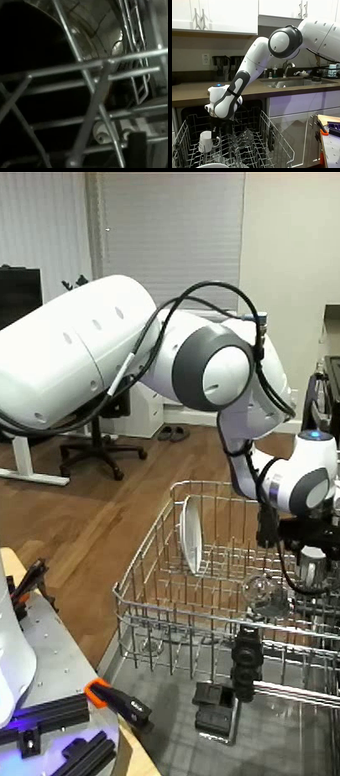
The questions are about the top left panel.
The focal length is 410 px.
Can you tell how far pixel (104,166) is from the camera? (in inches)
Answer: 10.5
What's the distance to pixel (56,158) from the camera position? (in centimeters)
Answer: 26.4
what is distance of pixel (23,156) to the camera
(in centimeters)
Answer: 27.3
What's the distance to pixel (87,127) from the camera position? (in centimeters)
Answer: 15.2
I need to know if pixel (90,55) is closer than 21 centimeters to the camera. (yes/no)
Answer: No
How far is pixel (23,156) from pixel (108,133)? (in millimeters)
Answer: 63
